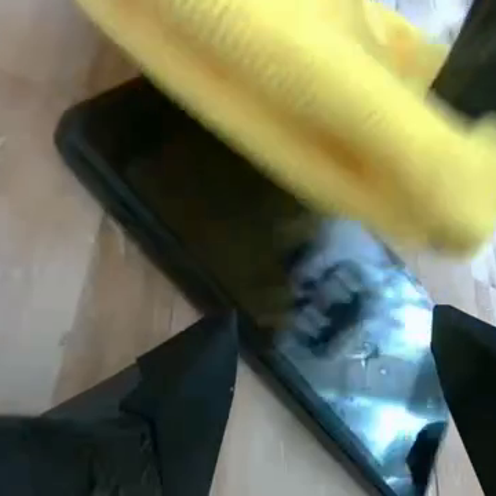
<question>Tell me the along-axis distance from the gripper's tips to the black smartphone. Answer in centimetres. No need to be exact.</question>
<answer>Looking down the gripper's axis, the fingertips are behind the black smartphone by 5 cm.</answer>
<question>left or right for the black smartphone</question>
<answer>In the photo, the black smartphone is found to the right of the gripper.</answer>
